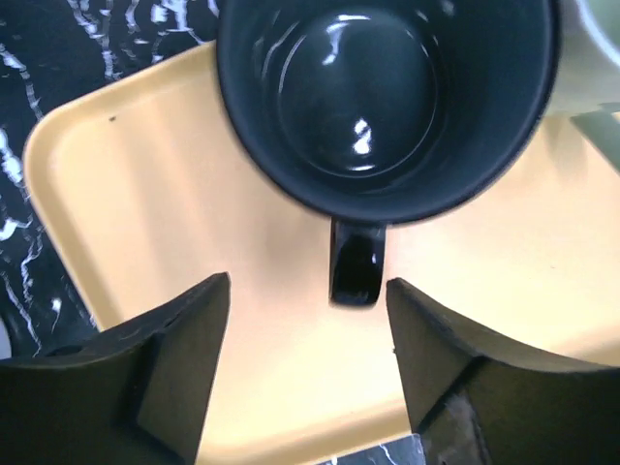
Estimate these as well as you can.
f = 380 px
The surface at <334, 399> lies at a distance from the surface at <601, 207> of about 7 inches.
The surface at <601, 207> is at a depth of 7 inches.
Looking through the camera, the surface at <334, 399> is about 8 inches away.
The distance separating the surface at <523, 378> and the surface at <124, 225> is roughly 8 inches.
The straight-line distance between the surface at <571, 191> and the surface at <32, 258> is 11 inches.
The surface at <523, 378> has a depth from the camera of 2 inches.
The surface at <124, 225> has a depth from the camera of 8 inches.
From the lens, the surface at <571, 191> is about 7 inches away.
